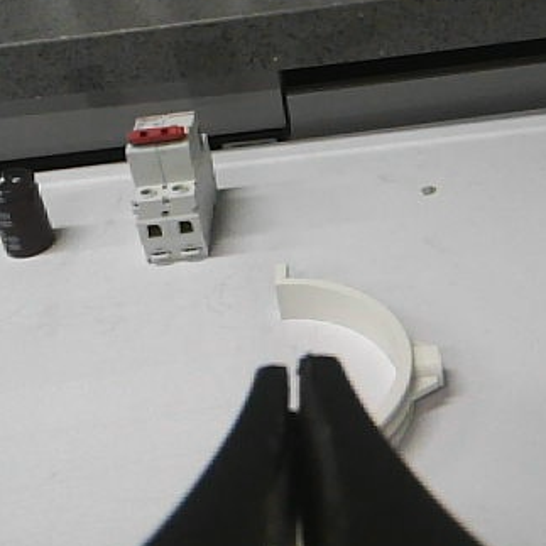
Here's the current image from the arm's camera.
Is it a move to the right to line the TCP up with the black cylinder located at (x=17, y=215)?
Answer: no
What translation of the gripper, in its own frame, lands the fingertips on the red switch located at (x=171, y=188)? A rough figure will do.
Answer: 7 centimetres to the left, 8 centimetres down, 33 centimetres forward
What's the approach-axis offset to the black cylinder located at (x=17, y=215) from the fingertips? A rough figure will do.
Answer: 35 centimetres
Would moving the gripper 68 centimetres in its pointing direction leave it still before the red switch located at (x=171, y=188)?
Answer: no
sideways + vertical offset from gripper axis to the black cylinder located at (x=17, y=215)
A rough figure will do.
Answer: 16 centimetres to the left, 11 centimetres down
